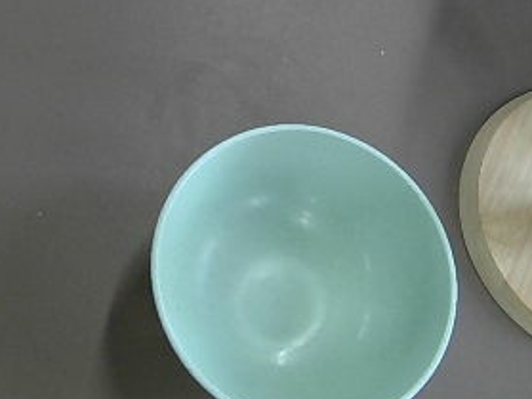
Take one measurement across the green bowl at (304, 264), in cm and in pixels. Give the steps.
Real size ≈ 13.4 cm
Edges: (190, 166), (417, 392)
Size in the image = √((417 − 190)² + (392 − 166)²) = 320 px
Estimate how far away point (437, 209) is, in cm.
45.8
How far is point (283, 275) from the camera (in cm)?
42.3
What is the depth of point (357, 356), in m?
0.402
